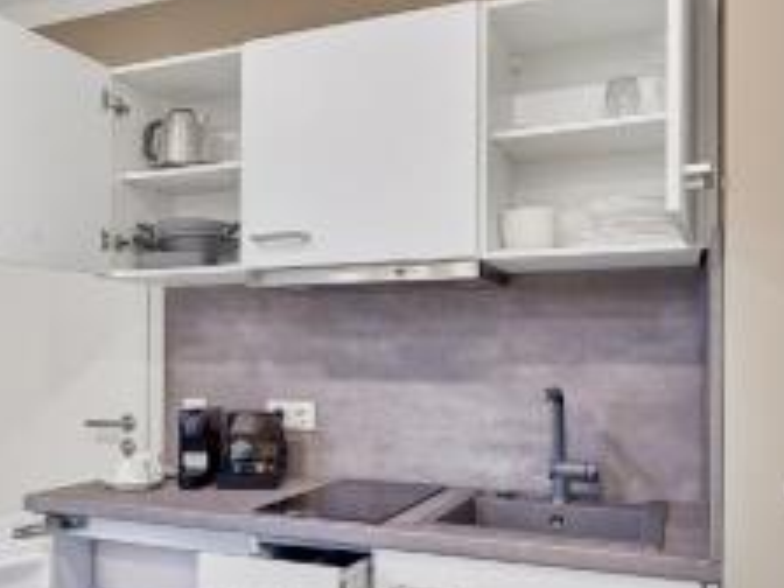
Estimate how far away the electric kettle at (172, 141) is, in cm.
228.5
